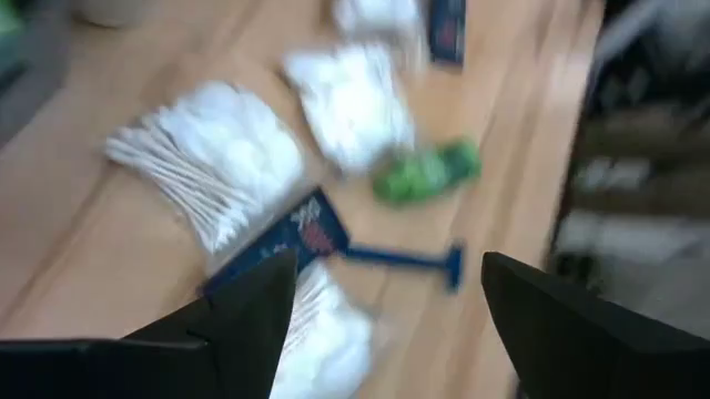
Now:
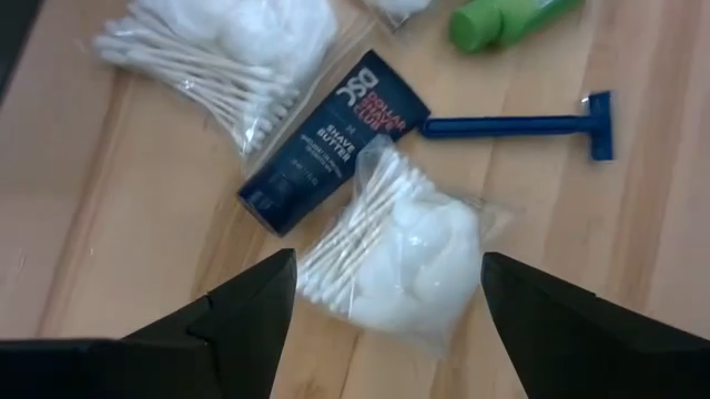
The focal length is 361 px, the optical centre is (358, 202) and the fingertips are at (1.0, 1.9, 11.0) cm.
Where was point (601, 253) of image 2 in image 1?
[444, 360]
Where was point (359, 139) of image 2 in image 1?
[301, 256]
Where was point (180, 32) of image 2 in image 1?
[185, 153]
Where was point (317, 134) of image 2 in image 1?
[272, 249]
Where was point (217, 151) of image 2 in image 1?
[182, 245]
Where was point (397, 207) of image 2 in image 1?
[320, 314]
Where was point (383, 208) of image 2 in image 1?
[310, 313]
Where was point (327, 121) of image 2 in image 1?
[280, 239]
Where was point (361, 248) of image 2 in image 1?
[288, 344]
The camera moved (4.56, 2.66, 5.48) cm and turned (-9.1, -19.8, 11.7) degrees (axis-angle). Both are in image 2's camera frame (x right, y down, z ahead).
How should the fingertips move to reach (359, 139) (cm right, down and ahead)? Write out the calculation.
In image 1: (301, 256)
Lens distortion: small
Corrected for the turn = (301, 256) rotated by (9.1, 19.8, -11.7) degrees = (433, 196)
Parallax in x = 433 - 359 = 74 px
Pixels from centre = 433 - 358 = 75 px
Depth = (focal length * move right - pixels from centre * move ahead) / parallax = (361 * 4.56 - 75 * 5.48) / 74 = (1646.16 - 411) / 74 = 1235.16 / 74 = 16.7 cm
Right of the camera = (x - centre x) * depth / focal length = (359 - 358) * 16.7 / 361 = 0.0 cm
Down from the camera = (y - centre y) * depth / focal length = (139 - 202) * 16.7 / 361 = -2.9 cm
Offset = (right, down, depth) - fingertips = (0.0, -2.9, 16.7) - (1.0, 1.9, 11.0) = (-1.0, -4.8, 5.7) cm
If I closed now, would that point be between the fingertips? no
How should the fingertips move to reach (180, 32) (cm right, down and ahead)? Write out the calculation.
In image 1: (185, 153)
Lens distortion: small
Corrected for the turn = (185, 153) rotated by (9.1, 19.8, -11.7) degrees = (307, 122)
Parallax in x = 307 - 180 = 127 px
Pixels from centre = 307 - 358 = -51 px
Depth = (focal length * move right - pixels from centre * move ahead) / parallax = (361 * 4.56 - (-51) * 5.48) / 127 = (1646.16 - (-279.48)) / 127 = 1925.64 / 127 = 15.2 cm
Right of the camera: about -7.6 cm
Down from the camera: about -7.3 cm
Offset = (right, down, depth) - fingertips = (-7.6, -7.3, 15.2) - (1.0, 1.9, 11.0) = (-8.6, -9.2, 4.2) cm
If I closed now, would that point be between the fingertips? no
